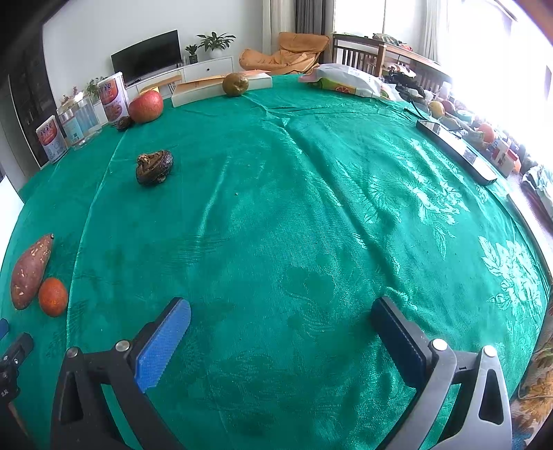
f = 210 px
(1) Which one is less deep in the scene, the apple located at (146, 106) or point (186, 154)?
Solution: point (186, 154)
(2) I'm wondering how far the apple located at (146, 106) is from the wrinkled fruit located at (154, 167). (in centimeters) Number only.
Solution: 21.8
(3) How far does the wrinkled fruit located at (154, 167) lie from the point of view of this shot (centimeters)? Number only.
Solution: 16.2
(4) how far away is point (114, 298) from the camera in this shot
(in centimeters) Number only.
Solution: 11.0
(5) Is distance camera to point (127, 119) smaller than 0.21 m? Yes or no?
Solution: No
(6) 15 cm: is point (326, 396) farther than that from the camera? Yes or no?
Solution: No
